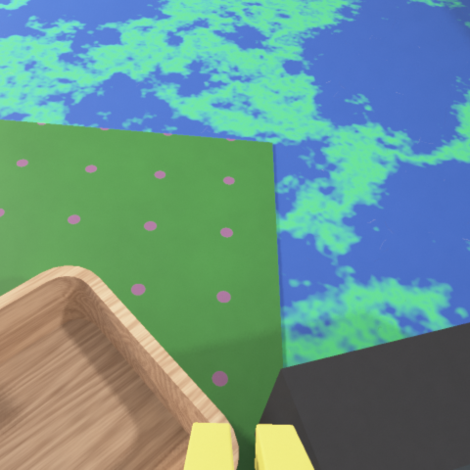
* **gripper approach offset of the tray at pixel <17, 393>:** 120 millimeters
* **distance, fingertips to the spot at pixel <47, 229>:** 241 millimeters
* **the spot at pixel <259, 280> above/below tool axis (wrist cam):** up by 8 millimeters
